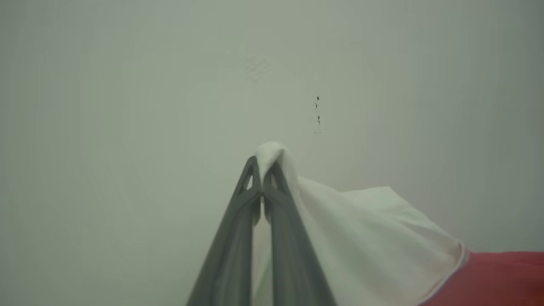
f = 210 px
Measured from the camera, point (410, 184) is 30 cm away.
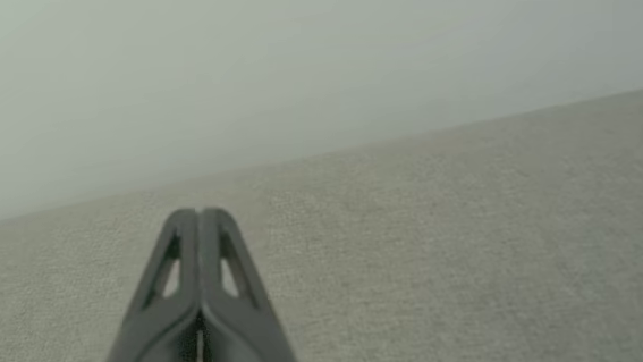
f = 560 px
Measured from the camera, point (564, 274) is 29 cm away.
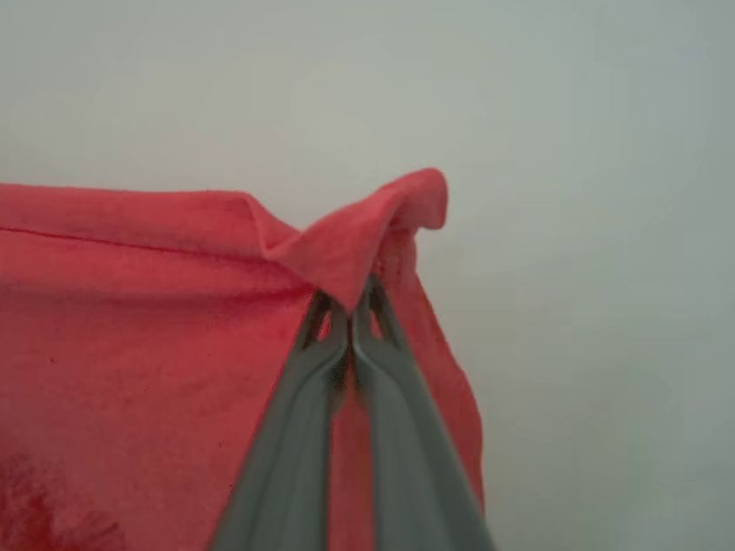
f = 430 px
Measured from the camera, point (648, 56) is 21 cm away.
